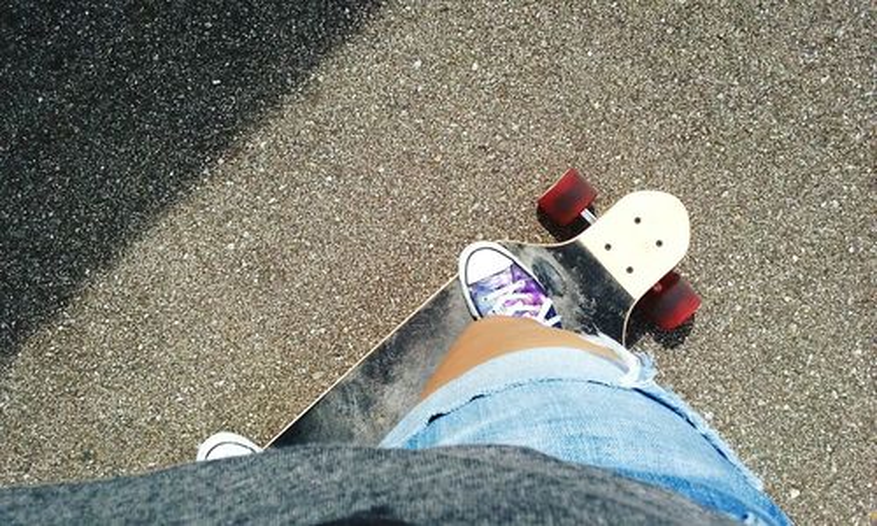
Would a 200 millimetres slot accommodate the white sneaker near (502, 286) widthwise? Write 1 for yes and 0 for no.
1
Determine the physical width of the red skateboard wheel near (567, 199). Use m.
0.050 metres
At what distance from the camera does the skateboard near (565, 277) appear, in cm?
163.0 centimetres
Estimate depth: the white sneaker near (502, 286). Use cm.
161.6 centimetres
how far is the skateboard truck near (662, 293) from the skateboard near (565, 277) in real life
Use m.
0.124 metres
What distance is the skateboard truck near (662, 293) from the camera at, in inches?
63.6 inches
